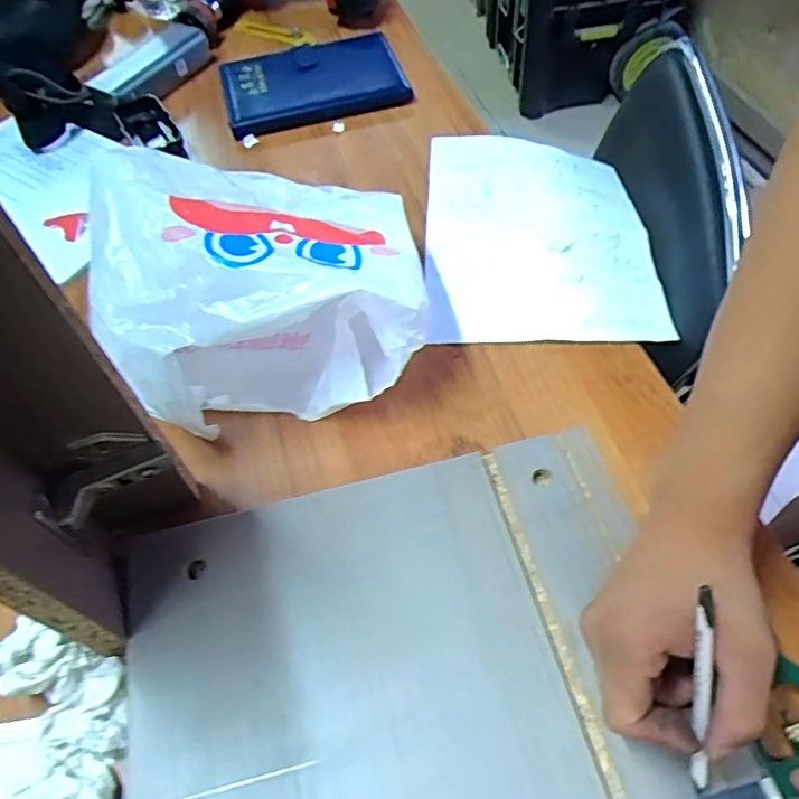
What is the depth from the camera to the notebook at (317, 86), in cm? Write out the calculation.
Edges: (225, 103), (400, 65)
Actual span across the line of sight ≈ 21.2 cm
Span in the image = √((400 - 225)² + (103 - 65)²) = 179 px
Focal length ≈ 630 px
Depth = focal length · actual span / span in the image = 630 · 21.2 / 179 = 74.6 cm
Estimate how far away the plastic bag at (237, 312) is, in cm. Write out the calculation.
Edges: (88, 292), (428, 295)
Actual span across the line of sight ≈ 26.2 cm
Span in the image = √((428 - 88)² + (295 - 292)²) = 340 px
Depth = focal length · actual span / span in the image = 630 · 26.2 / 340 = 48.5 cm
